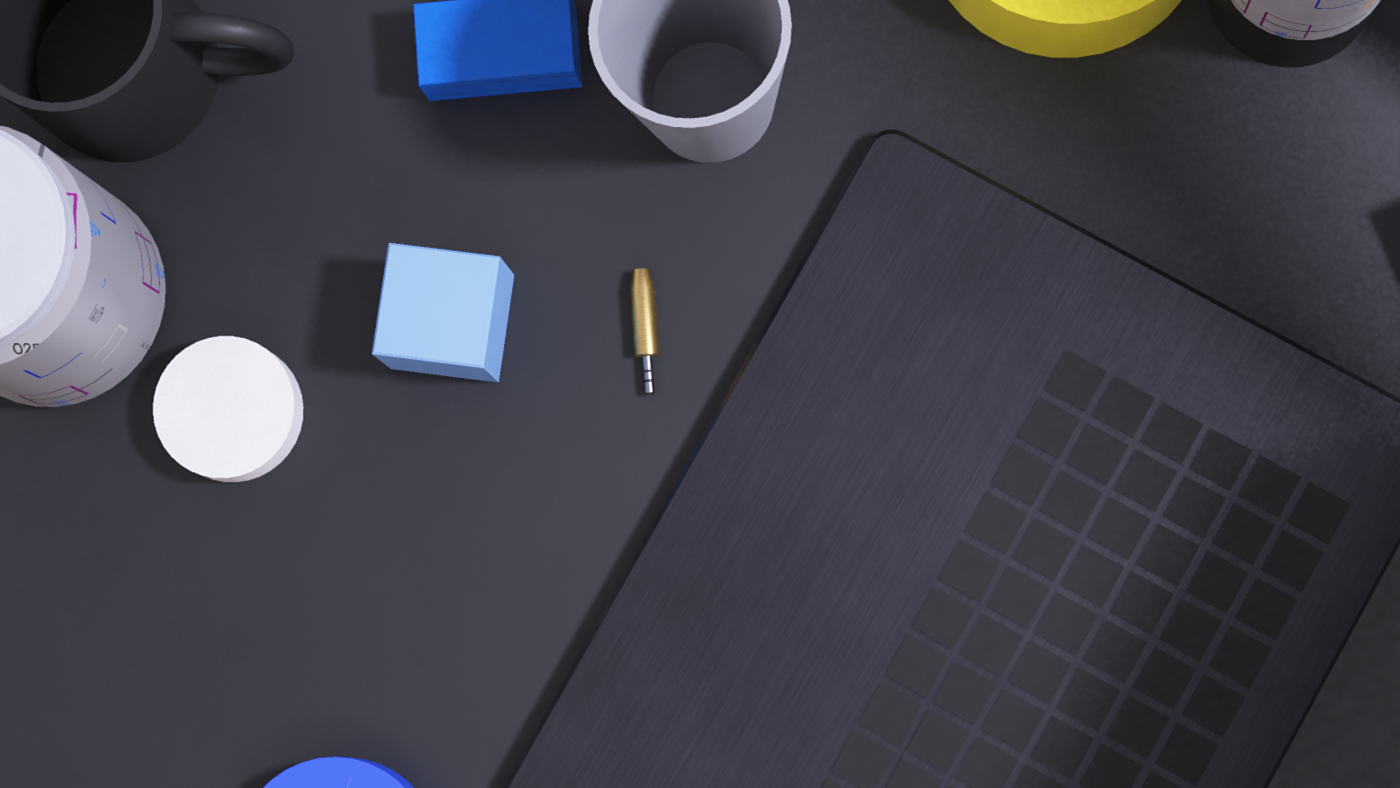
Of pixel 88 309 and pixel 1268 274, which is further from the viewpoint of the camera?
pixel 1268 274

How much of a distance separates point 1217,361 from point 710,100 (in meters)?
0.203

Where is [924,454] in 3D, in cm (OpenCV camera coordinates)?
(7.8, 2.1, 101.1)

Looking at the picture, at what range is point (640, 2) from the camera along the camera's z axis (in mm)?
981

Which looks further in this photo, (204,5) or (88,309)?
(204,5)

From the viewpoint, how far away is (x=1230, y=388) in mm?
1006

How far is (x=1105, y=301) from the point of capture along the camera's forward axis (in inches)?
39.89

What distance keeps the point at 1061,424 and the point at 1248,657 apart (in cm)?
10.2

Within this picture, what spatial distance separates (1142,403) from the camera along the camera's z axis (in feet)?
3.303

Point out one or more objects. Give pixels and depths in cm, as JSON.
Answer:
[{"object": "mug", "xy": [104, 50], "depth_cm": 105.8}, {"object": "cap", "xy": [228, 409], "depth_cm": 102.6}]

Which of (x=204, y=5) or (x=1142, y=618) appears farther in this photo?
(x=204, y=5)

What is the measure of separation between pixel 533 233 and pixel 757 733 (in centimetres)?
19.7

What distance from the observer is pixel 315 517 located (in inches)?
40.75

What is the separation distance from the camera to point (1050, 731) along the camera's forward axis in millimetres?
994

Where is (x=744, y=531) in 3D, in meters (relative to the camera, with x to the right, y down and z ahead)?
(0.016, 0.048, 1.012)

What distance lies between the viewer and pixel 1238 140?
1029 mm

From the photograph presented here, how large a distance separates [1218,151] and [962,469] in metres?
0.147

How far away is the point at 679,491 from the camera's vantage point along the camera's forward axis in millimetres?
1015
